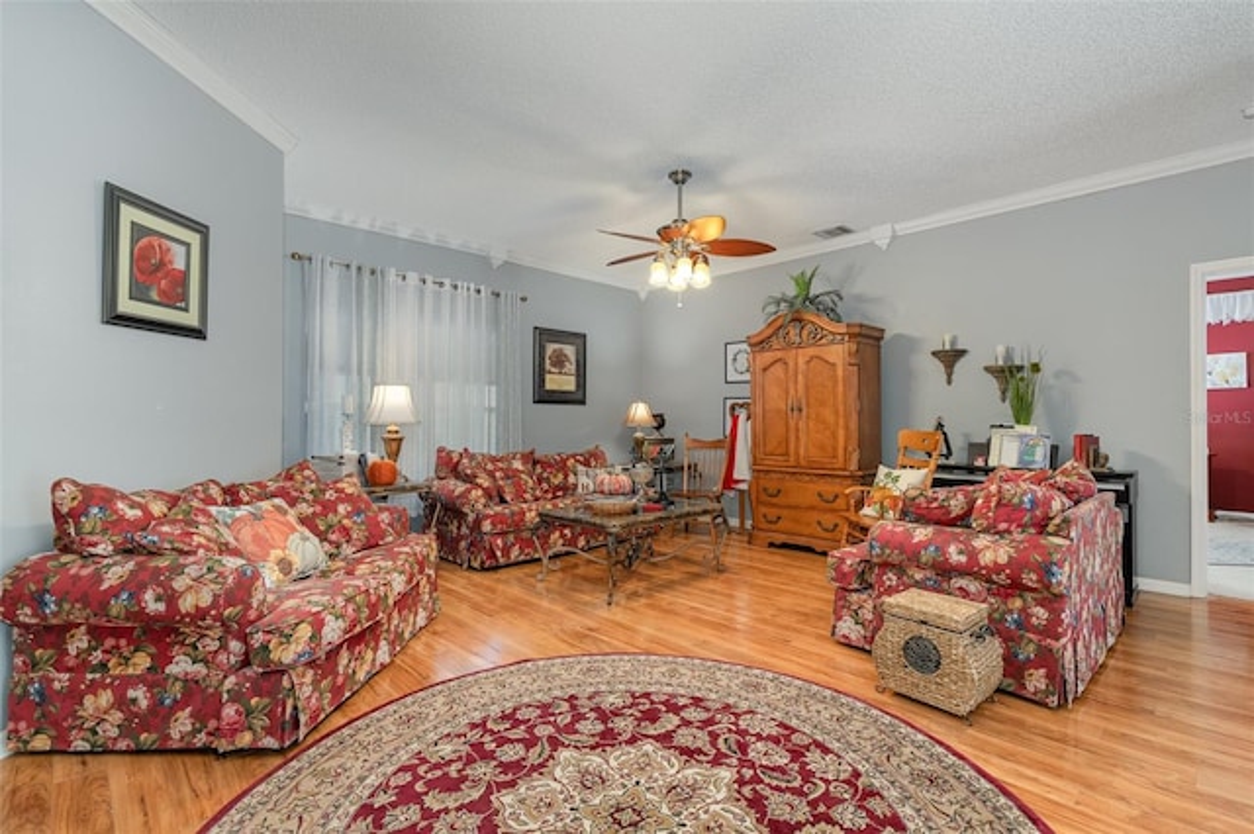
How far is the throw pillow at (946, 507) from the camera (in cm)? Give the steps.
Edges: (901, 505), (977, 499)
Real size ≈ 35.4 cm
Apparent size = √((977 - 901)² + (505 - 499)²) = 76 px
Focal length ≈ 600 px
Depth = focal length × real size / apparent size = 600 × 35.4 / 76 = 279.5 cm
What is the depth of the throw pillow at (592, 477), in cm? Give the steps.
Edges: (574, 471), (609, 471)
Real size ≈ 28.0 cm
Apparent size = 609 - 574 = 35 px
Depth = focal length × real size / apparent size = 600 × 28.0 / 35 = 480.0 cm
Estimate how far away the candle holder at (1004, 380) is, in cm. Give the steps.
Edges: (983, 369), (1023, 369)
Real size ≈ 30.5 cm
Apparent size = 1023 - 983 = 40 px
Depth = focal length × real size / apparent size = 600 × 30.5 / 40 = 457.5 cm
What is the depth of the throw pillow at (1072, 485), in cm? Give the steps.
Edges: (1057, 468), (1094, 496)
Real size ≈ 21.2 cm
Apparent size = √((1094 - 1057)² + (496 - 468)²) = 46 px
Depth = focal length × real size / apparent size = 600 × 21.2 / 46 = 276.5 cm
